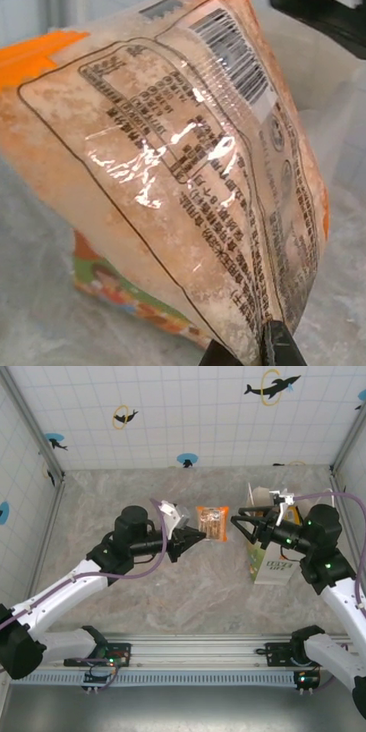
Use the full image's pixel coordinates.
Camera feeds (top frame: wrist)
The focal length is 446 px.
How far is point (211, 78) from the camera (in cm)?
7.5
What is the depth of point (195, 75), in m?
0.07
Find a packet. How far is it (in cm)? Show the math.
Pixel: (179, 169)
Endpoints: (93, 22), (224, 346)
Span in pixels = sqrt((224 - 93)^2 + (346 - 22)^2) = 349 px
Real span ≈ 5.3 cm
Distance from the camera = focal length * real span / span in pixels = 446 * 5.3 / 349 = 6.8 cm
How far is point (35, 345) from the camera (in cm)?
38.5
